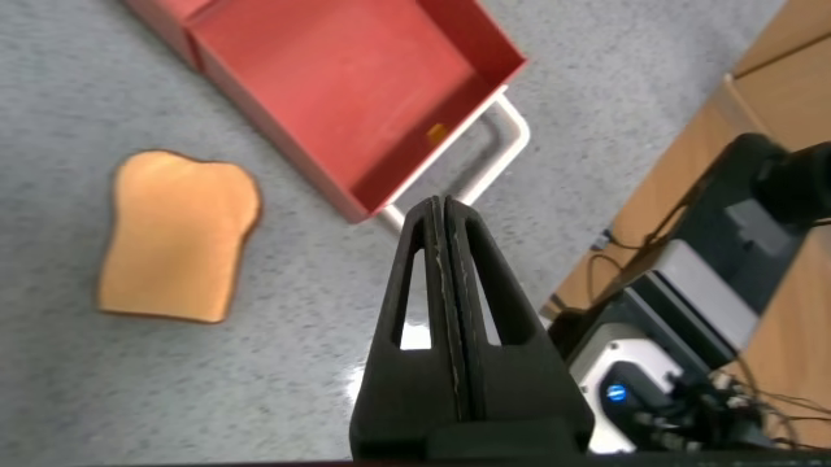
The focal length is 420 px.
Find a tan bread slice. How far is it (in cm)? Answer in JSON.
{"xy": [175, 253], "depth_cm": 28.7}
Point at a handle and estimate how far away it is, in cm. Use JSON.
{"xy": [500, 130], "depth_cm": 40.2}
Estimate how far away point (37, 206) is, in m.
0.28
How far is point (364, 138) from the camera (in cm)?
36.0
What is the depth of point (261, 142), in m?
0.34
